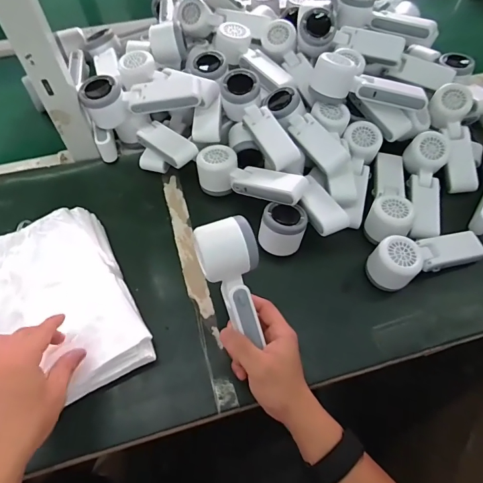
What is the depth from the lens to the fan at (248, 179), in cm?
53.9
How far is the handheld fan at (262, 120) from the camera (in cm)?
55.3
